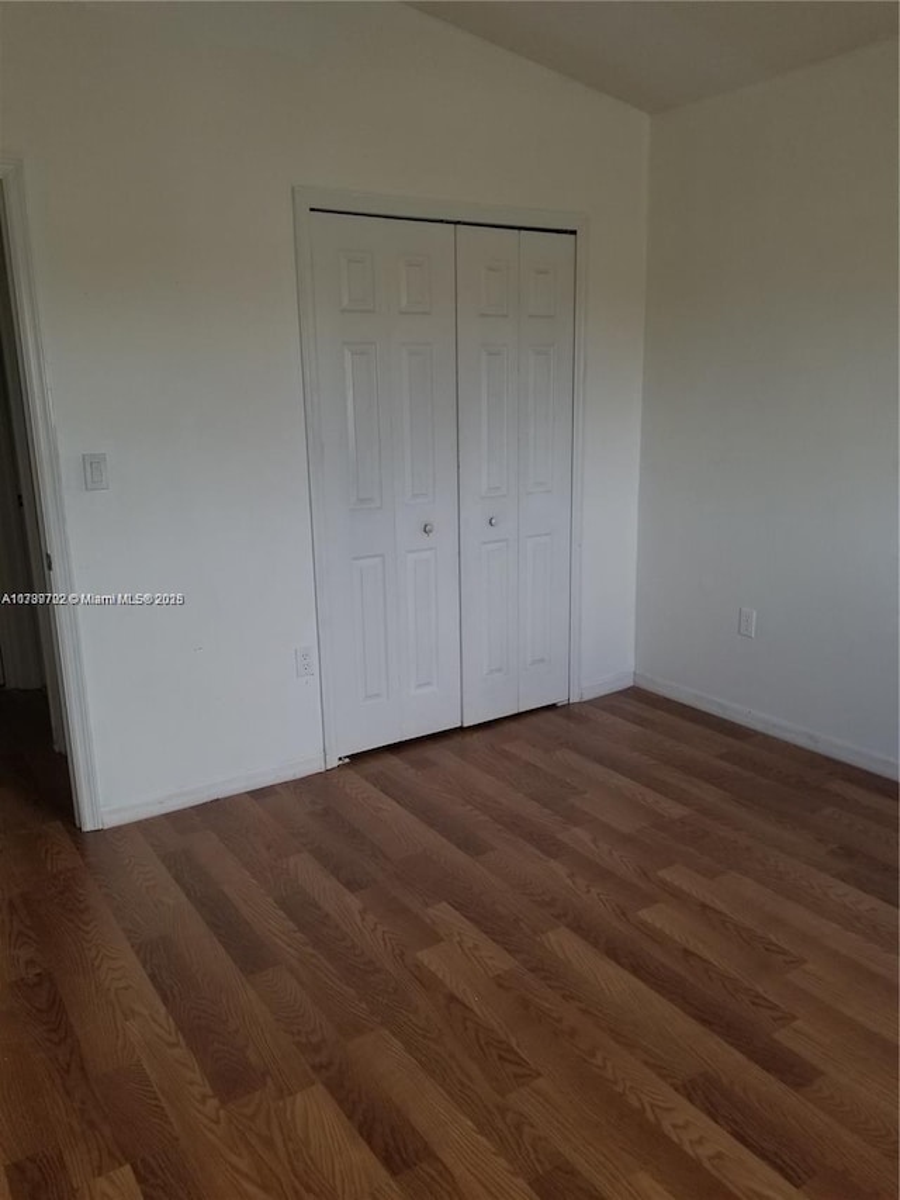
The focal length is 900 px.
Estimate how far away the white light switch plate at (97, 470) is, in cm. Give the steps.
Endpoints: (95, 453), (95, 492)
Real size ≈ 11.8 cm
Apparent size = 492 - 453 = 39 px
Depth = focal length × real size / apparent size = 900 × 11.8 / 39 = 272.3 cm
